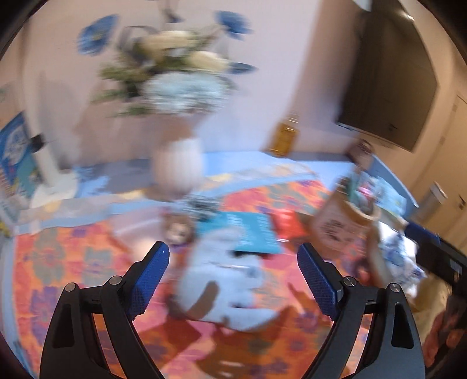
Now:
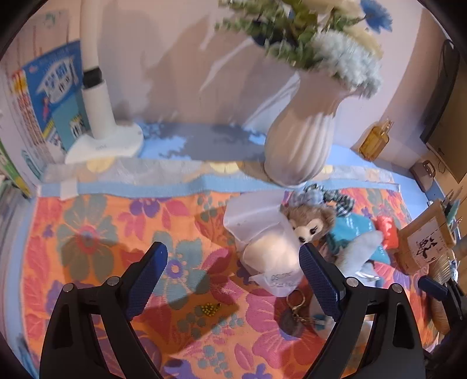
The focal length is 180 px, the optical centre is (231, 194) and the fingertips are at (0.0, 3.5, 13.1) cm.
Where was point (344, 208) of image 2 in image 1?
[212, 211]
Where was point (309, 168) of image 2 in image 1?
[185, 184]
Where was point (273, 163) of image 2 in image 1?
[162, 186]
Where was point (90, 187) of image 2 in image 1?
[48, 223]
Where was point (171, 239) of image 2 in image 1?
[94, 250]
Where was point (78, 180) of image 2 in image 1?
[40, 219]
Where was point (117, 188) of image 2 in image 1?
[63, 221]
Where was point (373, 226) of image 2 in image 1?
[270, 220]
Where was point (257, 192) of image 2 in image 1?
[139, 210]
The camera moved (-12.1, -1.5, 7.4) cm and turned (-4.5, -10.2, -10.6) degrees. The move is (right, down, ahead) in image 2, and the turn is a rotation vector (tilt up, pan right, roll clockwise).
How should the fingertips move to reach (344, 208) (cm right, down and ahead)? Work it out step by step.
In image 1: (212, 211)
Lens distortion: too large to triangulate
Depth by eye ≈ 18.4 cm
Right of the camera ≈ 13.6 cm
Down from the camera ≈ 1.6 cm
From the fingertips = (right, down, depth) - fingertips = (13.6, 1.6, 18.4) - (0.0, 3.5, 13.1) = (13.6, -1.9, 5.3) cm
Would closing now pinch that exact spot? no
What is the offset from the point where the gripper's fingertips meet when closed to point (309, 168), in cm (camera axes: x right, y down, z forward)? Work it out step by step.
In image 1: (185, 184)
Lens distortion: too large to triangulate
Depth by eye ≈ 21.0 cm
Right of the camera ≈ 9.9 cm
Down from the camera ≈ -3.4 cm
From the fingertips = (right, down, depth) - fingertips = (9.9, -3.4, 21.0) - (0.0, 3.5, 13.1) = (9.9, -6.9, 7.9) cm
Would closing now pinch that exact spot? no
